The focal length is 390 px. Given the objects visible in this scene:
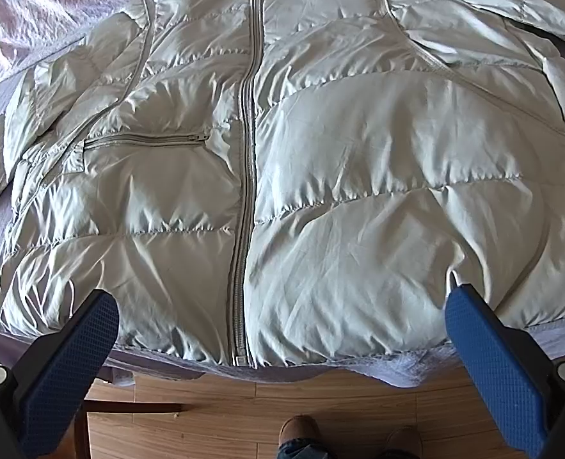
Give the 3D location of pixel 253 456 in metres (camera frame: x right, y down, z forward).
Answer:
(-0.079, 0.644, 0.970)

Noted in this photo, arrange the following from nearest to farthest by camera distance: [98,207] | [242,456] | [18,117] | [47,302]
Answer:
[47,302] → [98,207] → [18,117] → [242,456]

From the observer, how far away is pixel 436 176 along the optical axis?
0.865ft

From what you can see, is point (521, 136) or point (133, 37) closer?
point (521, 136)

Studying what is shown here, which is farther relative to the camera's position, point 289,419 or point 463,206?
point 289,419

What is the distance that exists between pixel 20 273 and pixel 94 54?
341 mm

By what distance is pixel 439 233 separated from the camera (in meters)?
0.229

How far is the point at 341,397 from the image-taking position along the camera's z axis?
0.968m

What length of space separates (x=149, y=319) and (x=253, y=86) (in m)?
0.218

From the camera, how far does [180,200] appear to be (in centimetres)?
29.4

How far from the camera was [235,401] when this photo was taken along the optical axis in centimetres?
104.2

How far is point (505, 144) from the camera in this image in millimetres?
258

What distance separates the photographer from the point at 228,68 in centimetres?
36.0

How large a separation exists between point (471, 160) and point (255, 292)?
179mm

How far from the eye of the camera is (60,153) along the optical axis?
0.340m

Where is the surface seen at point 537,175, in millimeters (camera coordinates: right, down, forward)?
(197, -36, 255)

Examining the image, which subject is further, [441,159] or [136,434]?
[136,434]

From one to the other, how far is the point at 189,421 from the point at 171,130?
995 mm

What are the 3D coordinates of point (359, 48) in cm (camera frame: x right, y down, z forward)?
(7.2, -16.5, 32.8)

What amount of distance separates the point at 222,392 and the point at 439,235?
994 millimetres

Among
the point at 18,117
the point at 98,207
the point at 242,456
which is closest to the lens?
the point at 98,207

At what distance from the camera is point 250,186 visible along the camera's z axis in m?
0.297

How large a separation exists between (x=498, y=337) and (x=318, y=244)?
0.552 feet
